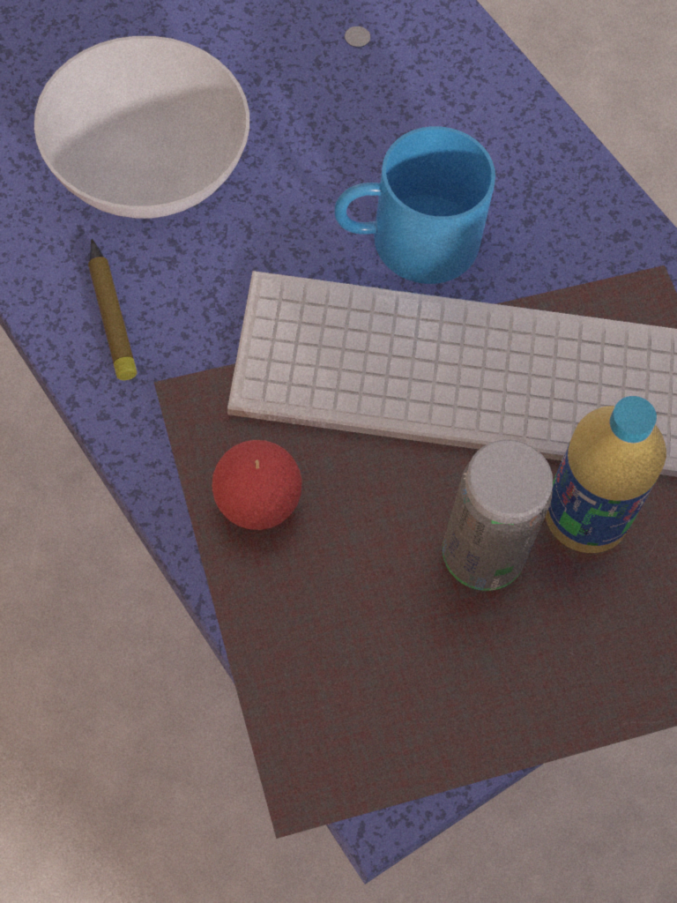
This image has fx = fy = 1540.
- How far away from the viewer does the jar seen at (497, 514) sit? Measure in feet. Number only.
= 3.4
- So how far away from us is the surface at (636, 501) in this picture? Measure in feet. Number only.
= 3.6
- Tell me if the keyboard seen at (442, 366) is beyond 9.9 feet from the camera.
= No
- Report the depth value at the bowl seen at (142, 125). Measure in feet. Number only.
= 4.4
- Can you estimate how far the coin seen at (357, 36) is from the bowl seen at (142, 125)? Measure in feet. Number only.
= 0.7
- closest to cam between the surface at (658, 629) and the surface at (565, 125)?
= surface at (658, 629)
